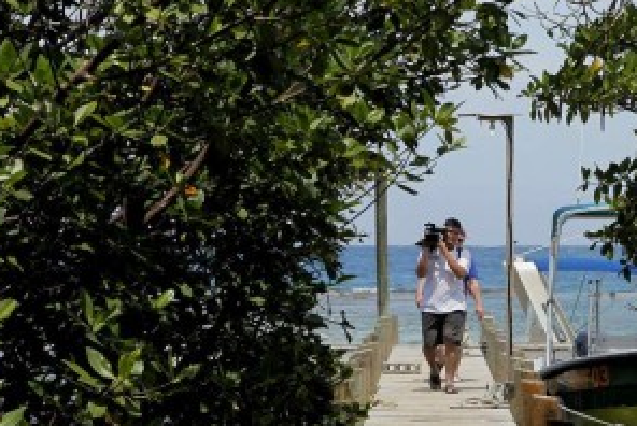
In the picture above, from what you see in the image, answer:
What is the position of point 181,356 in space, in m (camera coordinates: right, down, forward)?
(-0.48, 0.51, 6.99)

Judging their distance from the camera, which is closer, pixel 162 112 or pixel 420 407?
pixel 162 112

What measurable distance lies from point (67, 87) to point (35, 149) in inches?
11.9

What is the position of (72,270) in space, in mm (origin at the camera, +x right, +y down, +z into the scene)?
(-750, 174, 6042)

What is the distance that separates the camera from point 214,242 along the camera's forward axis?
7.66 metres

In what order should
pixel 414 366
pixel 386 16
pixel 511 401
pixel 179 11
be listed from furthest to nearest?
pixel 414 366 > pixel 511 401 > pixel 386 16 > pixel 179 11

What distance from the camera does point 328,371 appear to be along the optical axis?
9277 mm

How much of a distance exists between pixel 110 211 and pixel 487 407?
13661mm

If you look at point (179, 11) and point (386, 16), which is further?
point (386, 16)

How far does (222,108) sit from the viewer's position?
19.4ft

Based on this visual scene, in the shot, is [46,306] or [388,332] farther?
[388,332]

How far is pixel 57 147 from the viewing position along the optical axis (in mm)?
5565

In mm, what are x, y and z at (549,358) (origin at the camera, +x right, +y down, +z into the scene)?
(2360, 1484, 19946)

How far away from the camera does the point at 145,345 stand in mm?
5838

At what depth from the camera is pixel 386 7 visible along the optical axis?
639 cm

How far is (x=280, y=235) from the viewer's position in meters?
8.21

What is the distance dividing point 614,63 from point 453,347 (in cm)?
1191

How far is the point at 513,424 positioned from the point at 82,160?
41.4 feet

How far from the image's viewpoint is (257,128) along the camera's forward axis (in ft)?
19.8

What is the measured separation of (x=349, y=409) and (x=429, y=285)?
9.24m

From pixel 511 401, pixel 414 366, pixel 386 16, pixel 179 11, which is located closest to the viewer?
pixel 179 11

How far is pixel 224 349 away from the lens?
7542 mm

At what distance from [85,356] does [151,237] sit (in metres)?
0.58
